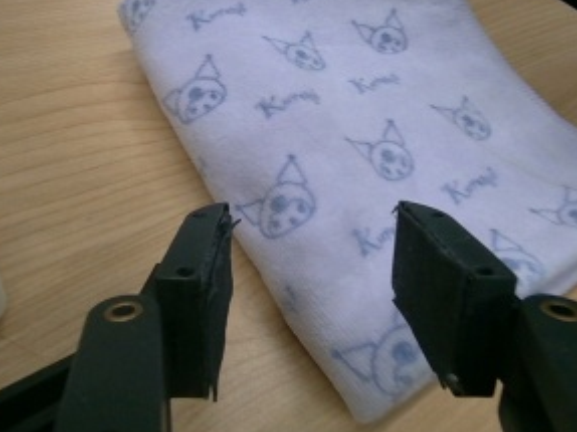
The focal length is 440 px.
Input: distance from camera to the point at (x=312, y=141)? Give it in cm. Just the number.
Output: 16
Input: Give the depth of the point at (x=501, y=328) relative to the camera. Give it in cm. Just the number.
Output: 7
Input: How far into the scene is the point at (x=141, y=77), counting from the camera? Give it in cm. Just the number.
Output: 21
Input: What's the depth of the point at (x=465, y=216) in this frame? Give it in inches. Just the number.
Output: 7
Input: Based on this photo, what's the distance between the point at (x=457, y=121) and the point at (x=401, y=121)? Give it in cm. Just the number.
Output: 3
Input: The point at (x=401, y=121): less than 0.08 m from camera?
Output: nope
